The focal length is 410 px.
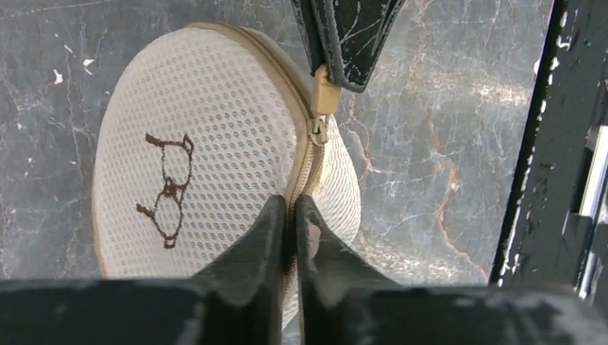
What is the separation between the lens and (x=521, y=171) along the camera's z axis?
312 mm

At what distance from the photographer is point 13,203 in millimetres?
300

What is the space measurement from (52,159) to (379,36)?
27.4 cm

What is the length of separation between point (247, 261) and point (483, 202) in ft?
0.886

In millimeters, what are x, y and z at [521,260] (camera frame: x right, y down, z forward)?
(166, 67, 317)

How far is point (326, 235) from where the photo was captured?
10.3 centimetres

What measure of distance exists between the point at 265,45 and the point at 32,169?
0.234m

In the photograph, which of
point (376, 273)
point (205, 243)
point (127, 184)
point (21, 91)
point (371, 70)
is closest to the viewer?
point (376, 273)

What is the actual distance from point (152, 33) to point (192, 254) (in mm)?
190

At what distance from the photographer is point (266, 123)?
156 millimetres

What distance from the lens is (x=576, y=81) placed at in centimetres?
30.7

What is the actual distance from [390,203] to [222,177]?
0.570ft

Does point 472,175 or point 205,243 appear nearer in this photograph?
point 205,243

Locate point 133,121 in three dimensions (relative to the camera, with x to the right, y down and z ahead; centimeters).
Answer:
(-8.6, -2.6, 20.1)

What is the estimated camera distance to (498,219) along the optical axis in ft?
1.031

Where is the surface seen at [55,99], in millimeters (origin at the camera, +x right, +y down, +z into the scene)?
(-185, -54, 295)

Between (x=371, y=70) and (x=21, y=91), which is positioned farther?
(x=21, y=91)

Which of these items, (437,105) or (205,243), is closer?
(205,243)

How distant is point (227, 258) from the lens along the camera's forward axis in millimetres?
89

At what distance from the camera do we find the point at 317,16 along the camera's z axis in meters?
0.117

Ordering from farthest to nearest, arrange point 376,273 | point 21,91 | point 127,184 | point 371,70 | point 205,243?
1. point 21,91
2. point 127,184
3. point 205,243
4. point 371,70
5. point 376,273

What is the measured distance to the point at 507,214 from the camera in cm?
31.4

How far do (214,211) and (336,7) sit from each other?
97 millimetres
